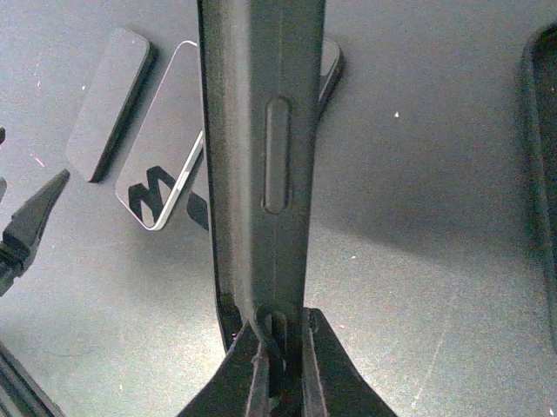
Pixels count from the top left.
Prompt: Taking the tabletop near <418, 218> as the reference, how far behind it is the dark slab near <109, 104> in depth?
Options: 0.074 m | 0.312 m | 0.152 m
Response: 0.152 m

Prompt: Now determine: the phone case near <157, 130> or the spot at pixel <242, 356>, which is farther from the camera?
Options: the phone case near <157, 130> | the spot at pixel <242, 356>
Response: the phone case near <157, 130>

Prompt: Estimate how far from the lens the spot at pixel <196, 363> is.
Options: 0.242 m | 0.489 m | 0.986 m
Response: 0.242 m

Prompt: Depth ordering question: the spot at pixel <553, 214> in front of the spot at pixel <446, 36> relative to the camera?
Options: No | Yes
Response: Yes

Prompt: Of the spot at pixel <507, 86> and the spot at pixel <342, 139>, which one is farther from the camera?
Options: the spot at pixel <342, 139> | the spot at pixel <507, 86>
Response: the spot at pixel <342, 139>

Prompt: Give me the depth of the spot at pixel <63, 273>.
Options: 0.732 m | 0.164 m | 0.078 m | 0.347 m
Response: 0.347 m

